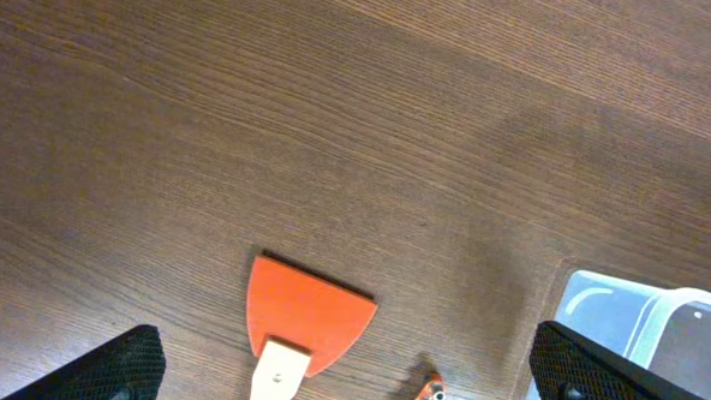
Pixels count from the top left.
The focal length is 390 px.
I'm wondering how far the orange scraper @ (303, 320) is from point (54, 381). About 23.4 centimeters
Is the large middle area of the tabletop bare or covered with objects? The large middle area of the tabletop is bare.
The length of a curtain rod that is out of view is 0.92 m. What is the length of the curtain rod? The curtain rod is 0.92 m long.
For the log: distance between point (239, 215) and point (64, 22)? About 19.3 centimeters
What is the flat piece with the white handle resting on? It is resting on the brown wooden surface.
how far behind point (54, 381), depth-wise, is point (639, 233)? About 23.5 centimeters
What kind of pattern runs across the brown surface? Streaky wood grain lines
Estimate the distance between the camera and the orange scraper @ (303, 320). About 29.0 centimeters
